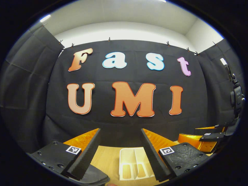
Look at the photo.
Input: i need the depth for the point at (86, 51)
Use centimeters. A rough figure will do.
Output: 72 cm, roughly.
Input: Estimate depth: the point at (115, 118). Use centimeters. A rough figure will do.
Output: That's 64 cm.
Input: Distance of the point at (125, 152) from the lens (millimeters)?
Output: 409 mm or so.
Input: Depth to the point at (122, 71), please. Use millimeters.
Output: About 687 mm from the camera.
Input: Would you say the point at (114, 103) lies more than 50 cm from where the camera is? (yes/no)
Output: Yes.
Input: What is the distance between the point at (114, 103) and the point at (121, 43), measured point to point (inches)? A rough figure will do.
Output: ~28 in
